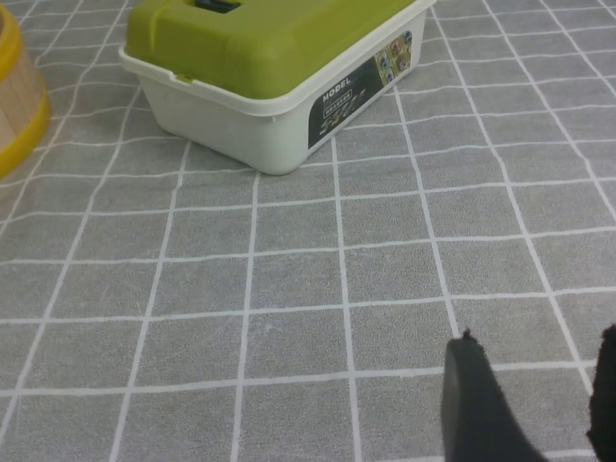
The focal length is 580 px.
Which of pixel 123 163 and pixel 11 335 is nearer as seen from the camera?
pixel 11 335

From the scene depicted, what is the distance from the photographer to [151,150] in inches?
17.21

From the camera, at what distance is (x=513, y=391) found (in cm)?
24.5

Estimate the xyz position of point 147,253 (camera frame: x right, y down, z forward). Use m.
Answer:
(-0.095, 0.014, 0.345)

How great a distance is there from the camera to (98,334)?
0.991ft

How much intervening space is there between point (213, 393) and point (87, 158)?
0.250 meters

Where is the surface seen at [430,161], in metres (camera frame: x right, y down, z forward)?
(0.080, -0.045, 0.379)

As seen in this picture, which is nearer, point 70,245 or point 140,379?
point 140,379

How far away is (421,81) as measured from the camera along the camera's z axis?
0.464 meters

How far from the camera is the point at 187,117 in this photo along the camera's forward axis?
1.326 ft

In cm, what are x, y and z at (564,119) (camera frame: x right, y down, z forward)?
(17.6, -7.6, 40.2)

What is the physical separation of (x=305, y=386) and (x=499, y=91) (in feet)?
0.950

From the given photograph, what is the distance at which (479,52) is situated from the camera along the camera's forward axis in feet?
1.612

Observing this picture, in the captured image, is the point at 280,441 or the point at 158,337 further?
the point at 158,337

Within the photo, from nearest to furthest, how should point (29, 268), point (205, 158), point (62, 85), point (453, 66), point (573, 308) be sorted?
point (573, 308) → point (29, 268) → point (205, 158) → point (453, 66) → point (62, 85)

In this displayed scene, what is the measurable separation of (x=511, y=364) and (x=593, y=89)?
267 millimetres

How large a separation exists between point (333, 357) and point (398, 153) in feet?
0.558

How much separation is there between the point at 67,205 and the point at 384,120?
22.9cm

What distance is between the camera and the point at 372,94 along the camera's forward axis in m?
0.428

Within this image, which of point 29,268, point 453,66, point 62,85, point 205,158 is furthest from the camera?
point 62,85

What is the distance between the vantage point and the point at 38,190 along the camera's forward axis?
414mm

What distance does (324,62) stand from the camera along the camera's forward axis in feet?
1.175

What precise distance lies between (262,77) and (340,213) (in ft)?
0.296
